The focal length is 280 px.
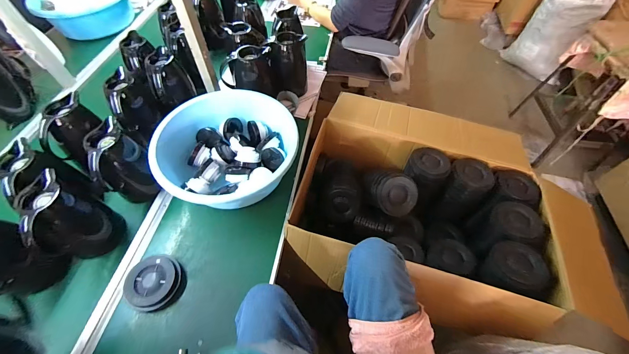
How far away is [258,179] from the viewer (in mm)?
780

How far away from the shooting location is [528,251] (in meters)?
0.678

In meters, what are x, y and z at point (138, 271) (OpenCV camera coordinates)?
(-0.409, 0.219, 0.645)

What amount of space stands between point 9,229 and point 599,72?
2727 mm

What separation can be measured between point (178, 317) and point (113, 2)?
1365 millimetres

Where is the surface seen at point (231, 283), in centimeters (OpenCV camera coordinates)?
(-19.5, 25.0, 65.3)

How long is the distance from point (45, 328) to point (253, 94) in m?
0.835

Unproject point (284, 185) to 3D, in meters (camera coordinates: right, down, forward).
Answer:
(-0.084, 0.025, 0.779)

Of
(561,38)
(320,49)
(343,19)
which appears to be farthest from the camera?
(561,38)

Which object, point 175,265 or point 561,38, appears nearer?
point 175,265

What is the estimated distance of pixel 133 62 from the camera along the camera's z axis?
0.840 metres

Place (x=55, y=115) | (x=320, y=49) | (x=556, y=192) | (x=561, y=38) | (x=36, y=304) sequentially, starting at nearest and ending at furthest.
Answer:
(x=36, y=304), (x=55, y=115), (x=556, y=192), (x=320, y=49), (x=561, y=38)

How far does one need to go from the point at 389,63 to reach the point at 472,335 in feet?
3.732

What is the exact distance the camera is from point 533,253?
2.235ft

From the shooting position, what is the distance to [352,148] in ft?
3.264

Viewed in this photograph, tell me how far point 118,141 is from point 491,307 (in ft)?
3.185

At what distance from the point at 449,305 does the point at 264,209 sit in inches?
21.04

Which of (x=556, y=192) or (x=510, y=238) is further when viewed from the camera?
(x=556, y=192)

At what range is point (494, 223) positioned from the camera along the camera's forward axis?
2.553 ft

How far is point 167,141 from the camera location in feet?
2.417

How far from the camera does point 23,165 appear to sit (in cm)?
60.7

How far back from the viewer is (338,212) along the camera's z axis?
0.853 metres
